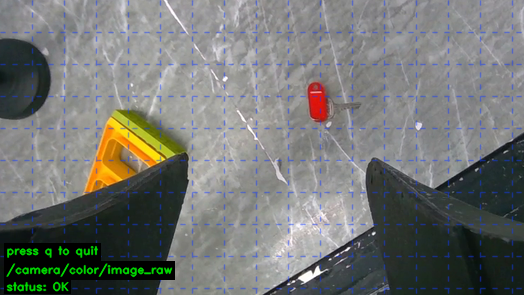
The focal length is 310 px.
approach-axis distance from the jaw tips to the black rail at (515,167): 10.8 centimeters
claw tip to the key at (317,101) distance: 22.6 centimeters
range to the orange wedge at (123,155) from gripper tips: 33.3 centimeters
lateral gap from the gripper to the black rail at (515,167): 26.9 centimeters right
